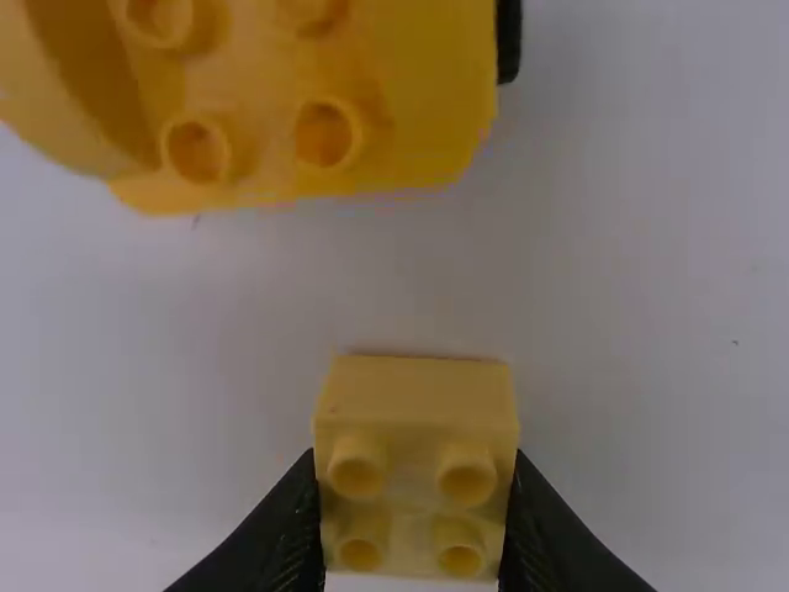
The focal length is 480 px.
> to point at the block at pixel (x=417, y=434) how must the gripper move in left right and up down
[m] No need to be exact. Just the number. Use signs: + is right and up.
[0.00, 0.02]
